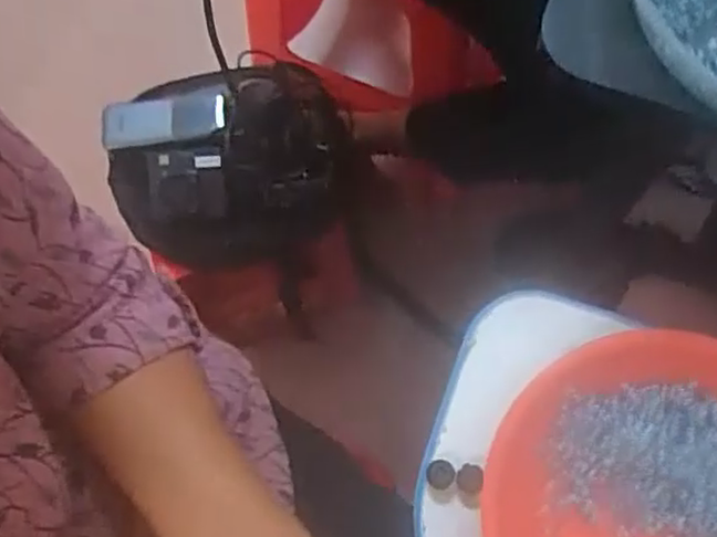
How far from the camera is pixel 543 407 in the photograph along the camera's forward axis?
1.376 feet

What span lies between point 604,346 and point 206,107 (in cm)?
52.0

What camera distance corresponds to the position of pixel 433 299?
1020mm

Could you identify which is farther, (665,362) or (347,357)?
(347,357)

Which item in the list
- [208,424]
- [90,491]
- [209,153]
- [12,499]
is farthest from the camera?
[209,153]

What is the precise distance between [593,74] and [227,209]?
1.544 ft

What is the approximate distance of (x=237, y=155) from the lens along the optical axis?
0.773 metres

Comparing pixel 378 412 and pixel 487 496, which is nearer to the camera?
pixel 487 496

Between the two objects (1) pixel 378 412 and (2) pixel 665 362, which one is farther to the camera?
(1) pixel 378 412

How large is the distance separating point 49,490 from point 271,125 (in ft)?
1.645

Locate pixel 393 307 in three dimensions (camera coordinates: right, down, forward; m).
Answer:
(0.047, 0.053, 1.027)

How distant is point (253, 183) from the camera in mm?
779

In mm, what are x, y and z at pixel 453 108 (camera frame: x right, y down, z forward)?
(114, -193, 914)

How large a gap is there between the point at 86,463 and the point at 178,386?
0.298 ft

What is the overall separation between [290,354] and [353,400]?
106 mm

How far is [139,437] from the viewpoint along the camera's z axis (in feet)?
1.253

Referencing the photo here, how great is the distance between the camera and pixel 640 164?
33.08 inches

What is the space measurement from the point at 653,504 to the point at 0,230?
34.9 cm

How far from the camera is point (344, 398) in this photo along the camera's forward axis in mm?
1013

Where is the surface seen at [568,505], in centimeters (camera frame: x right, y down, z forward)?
(11.4, 12.9, 41.3)

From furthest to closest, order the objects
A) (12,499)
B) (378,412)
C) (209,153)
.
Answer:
(378,412), (209,153), (12,499)

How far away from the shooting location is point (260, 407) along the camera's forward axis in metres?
0.531

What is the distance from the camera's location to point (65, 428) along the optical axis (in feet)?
1.413
